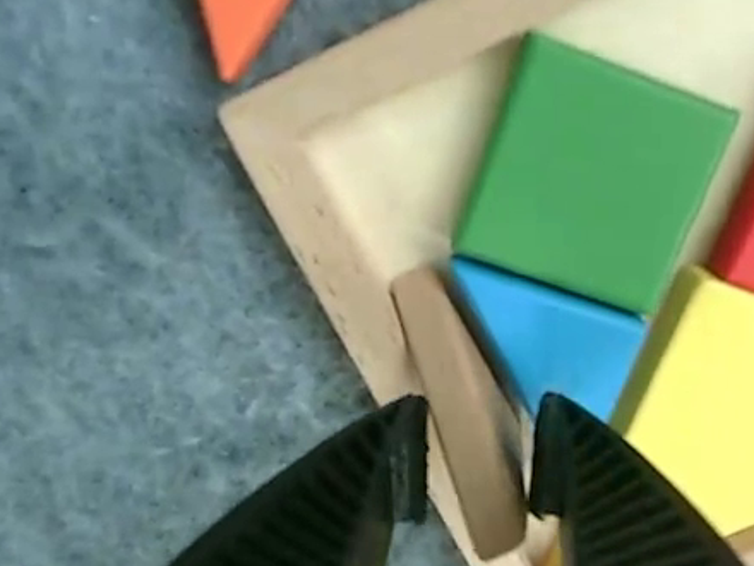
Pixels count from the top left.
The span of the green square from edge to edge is 0.035 m.
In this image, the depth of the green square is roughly 0.119 m.
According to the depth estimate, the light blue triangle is 0.128 m from the camera.
